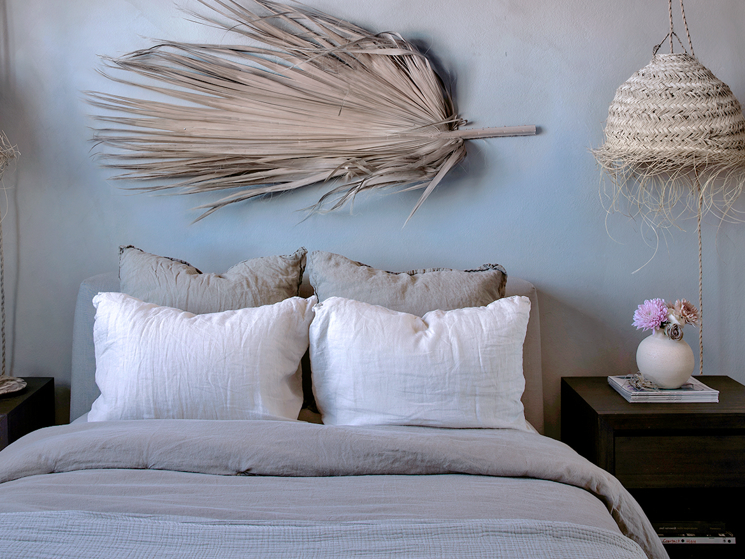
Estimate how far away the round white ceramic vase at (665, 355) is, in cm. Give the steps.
Endpoints: (636, 359), (694, 359)
Actual size ~ 17.8 cm
Apparent size = 694 - 636 = 58 px
Focal length ~ 690 px
Distance = focal length * actual size / apparent size = 690 * 17.8 / 58 = 211.8 cm
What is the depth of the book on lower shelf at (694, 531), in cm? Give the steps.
Endpoints: (657, 533), (731, 532)
Actual size ~ 22.8 cm
Apparent size = sqrt((731 - 657)**2 + (533 - 532)**2) = 74 px
Distance = focal length * actual size / apparent size = 690 * 22.8 / 74 = 212.6 cm
